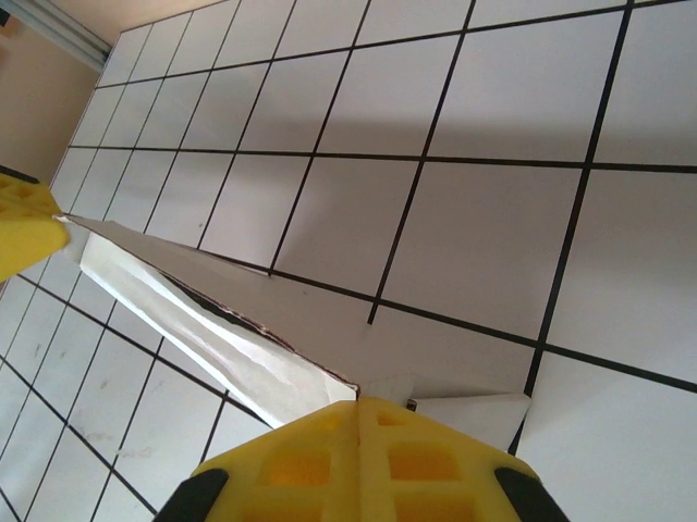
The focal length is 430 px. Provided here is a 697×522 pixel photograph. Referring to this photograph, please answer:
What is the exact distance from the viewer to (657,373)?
0.186 metres

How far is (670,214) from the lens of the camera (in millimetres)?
201

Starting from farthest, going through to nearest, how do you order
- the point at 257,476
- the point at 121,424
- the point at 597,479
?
the point at 121,424, the point at 597,479, the point at 257,476

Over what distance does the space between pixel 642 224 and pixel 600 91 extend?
82 mm

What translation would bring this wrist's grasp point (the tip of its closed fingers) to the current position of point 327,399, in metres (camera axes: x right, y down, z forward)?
(-0.007, -0.002, 0.010)

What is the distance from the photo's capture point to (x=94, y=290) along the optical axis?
0.472 m

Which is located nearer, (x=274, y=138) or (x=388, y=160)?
(x=388, y=160)

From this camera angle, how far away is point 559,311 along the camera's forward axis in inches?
8.46

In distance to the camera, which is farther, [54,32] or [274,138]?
[54,32]

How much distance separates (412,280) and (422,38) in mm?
189

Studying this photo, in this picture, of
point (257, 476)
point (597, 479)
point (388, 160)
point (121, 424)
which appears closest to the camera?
point (257, 476)

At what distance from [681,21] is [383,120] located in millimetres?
176

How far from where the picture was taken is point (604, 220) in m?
0.216

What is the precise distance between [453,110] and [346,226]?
0.106 metres

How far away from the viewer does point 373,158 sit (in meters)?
0.312

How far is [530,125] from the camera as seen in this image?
253 mm

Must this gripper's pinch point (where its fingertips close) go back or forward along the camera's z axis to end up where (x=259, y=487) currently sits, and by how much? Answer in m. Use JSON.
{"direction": "back", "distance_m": 0.033}

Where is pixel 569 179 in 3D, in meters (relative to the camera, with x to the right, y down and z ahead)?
(0.120, -0.046, 0.232)

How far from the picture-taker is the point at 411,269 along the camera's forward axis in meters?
0.268

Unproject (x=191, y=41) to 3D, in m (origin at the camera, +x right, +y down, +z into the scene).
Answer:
(-0.195, -0.277, 0.528)

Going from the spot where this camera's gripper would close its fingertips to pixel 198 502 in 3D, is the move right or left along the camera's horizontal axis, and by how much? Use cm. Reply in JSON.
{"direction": "left", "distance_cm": 2.2}

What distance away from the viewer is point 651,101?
0.724ft

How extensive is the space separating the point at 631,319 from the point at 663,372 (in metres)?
0.026

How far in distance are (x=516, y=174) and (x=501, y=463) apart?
21.6 centimetres

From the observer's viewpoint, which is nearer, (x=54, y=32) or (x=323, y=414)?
(x=323, y=414)

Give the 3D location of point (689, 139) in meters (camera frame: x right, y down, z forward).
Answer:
(0.165, -0.061, 0.206)

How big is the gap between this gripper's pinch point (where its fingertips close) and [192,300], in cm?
7.8
